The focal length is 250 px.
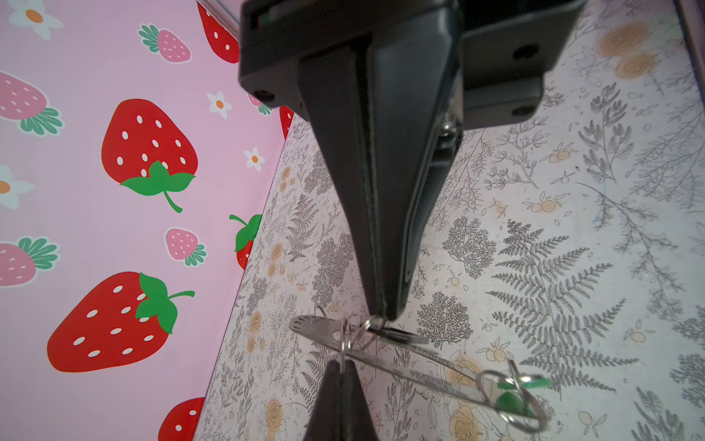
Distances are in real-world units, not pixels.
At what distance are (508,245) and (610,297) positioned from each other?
3.39 inches

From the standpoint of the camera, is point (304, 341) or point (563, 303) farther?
point (304, 341)

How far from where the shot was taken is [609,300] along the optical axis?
213mm

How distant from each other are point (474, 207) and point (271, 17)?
0.306 m

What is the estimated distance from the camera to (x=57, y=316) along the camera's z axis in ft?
1.385

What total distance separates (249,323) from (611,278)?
22.26 inches

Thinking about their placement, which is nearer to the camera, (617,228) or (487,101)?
(487,101)

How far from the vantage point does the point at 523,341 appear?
0.239 m

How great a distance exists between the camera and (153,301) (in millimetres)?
521

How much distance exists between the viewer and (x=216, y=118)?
635mm

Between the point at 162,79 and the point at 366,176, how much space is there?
27.47 inches

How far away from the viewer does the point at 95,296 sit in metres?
0.457

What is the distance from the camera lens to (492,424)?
9.15 inches

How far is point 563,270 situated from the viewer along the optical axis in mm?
239

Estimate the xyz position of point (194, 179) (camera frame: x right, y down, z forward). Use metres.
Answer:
(-0.353, -0.117, 0.590)

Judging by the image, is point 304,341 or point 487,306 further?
point 304,341

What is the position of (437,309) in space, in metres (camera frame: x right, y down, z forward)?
(0.116, 0.088, 0.300)
